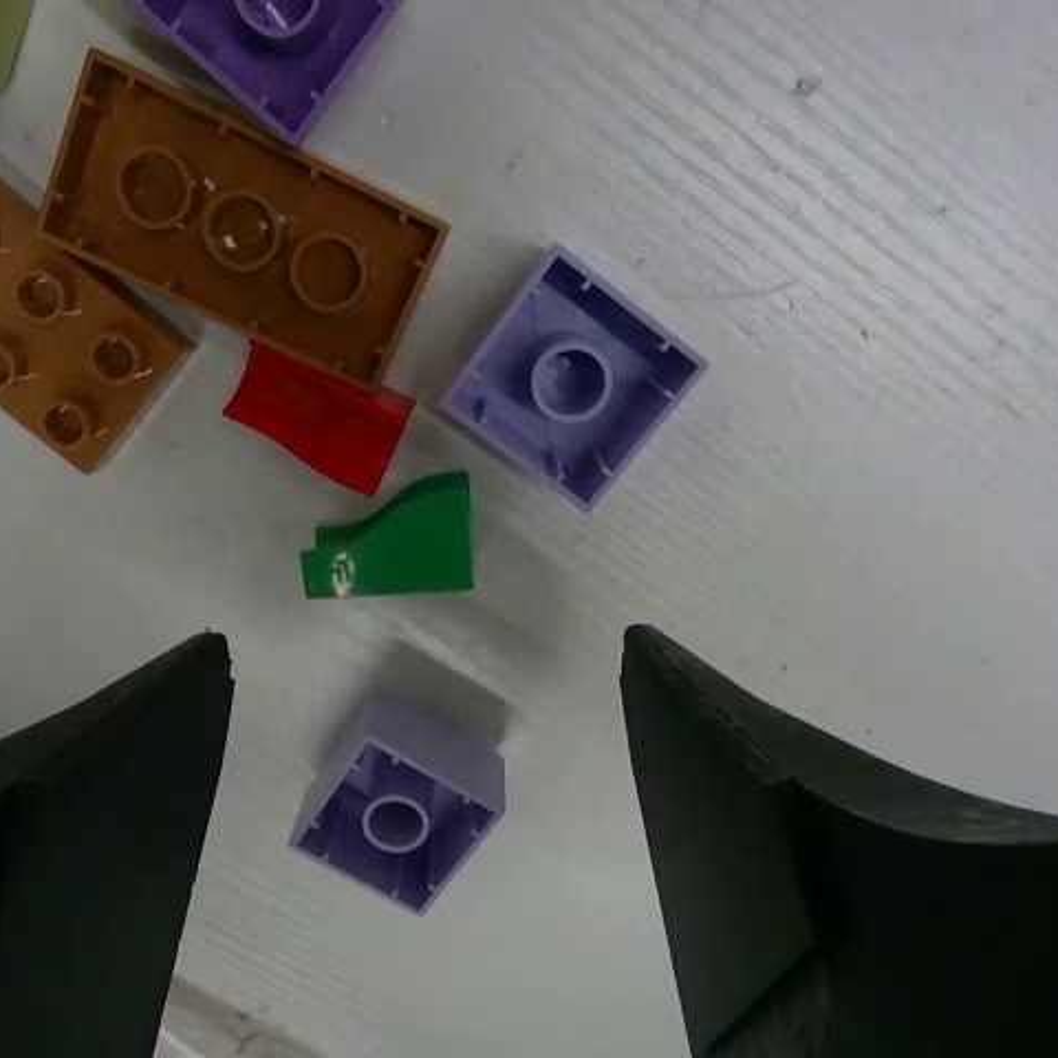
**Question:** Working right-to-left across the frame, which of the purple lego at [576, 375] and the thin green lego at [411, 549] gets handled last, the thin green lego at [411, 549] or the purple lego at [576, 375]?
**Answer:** the thin green lego

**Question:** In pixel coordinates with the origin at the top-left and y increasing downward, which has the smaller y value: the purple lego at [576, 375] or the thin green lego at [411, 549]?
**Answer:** the purple lego

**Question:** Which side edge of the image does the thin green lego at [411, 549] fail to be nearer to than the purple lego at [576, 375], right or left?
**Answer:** right

